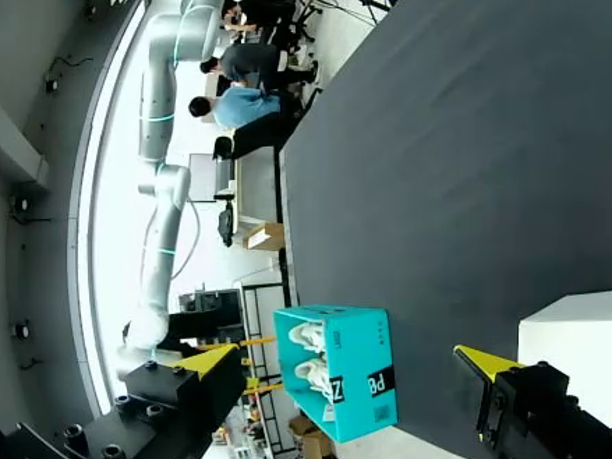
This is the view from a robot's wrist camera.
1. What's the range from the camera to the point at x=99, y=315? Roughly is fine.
273 centimetres
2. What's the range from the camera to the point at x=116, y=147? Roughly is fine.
313 centimetres
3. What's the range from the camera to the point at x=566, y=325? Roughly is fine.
15 centimetres
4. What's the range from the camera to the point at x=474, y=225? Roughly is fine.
39 centimetres
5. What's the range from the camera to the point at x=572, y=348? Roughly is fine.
14 centimetres
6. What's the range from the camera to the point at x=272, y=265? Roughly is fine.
356 centimetres
